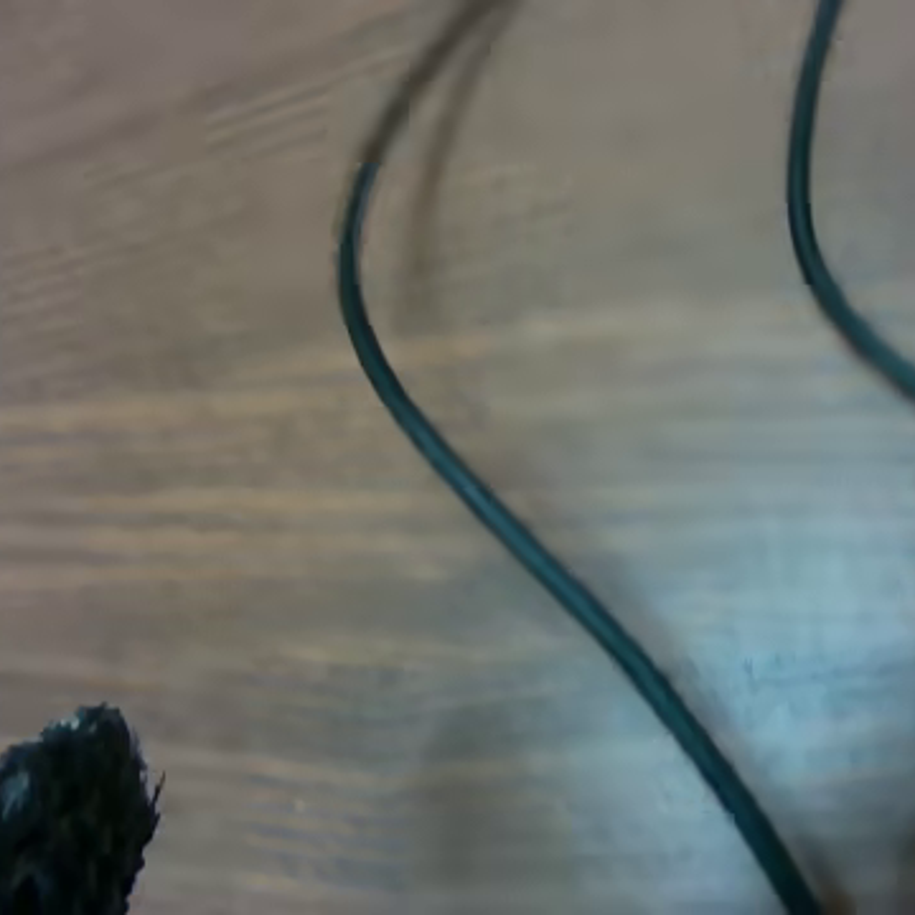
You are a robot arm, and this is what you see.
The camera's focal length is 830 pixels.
Still short of the charger at (519, 552) after the jaws advance 0.04 m straight ahead? Write 1 for yes and 0 for no.
1
